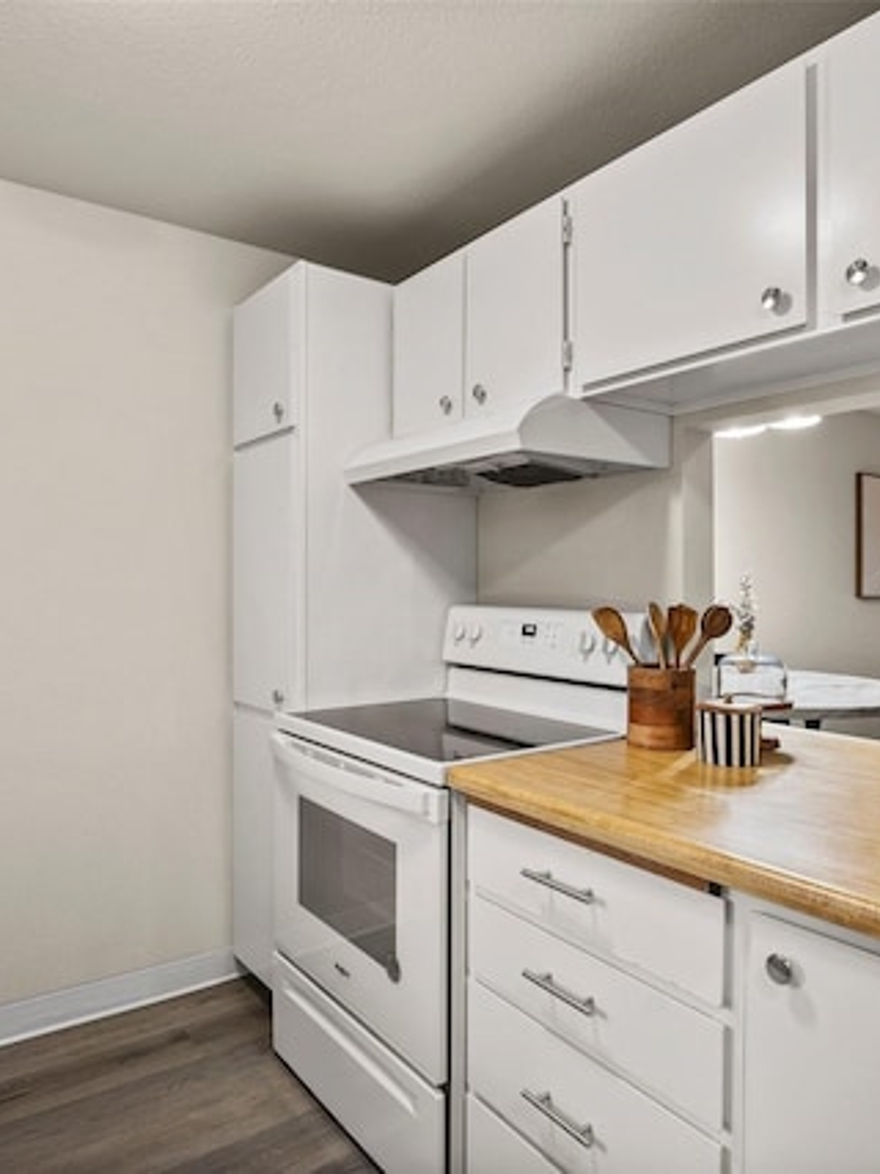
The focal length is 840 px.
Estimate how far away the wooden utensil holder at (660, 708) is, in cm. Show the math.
Edges: (657, 666), (657, 751)
True size parallel to the image plane ~ 17.5 cm
Apparent size = 751 - 666 = 85 px
Depth = focal length * true size / apparent size = 840 * 17.5 / 85 = 172.9 cm
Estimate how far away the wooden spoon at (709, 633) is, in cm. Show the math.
Edges: (687, 658), (733, 617)
True size parallel to the image plane ~ 12.9 cm
Apparent size = sqrt((733 - 687)**2 + (658 - 617)**2) = 62 px
Depth = focal length * true size / apparent size = 840 * 12.9 / 62 = 174.8 cm
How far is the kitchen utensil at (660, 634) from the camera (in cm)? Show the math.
Edges: (654, 602), (665, 668)
True size parallel to the image plane ~ 14.2 cm
Apparent size = sqrt((665 - 654)**2 + (668 - 602)**2) = 67 px
Depth = focal length * true size / apparent size = 840 * 14.2 / 67 = 178.0 cm
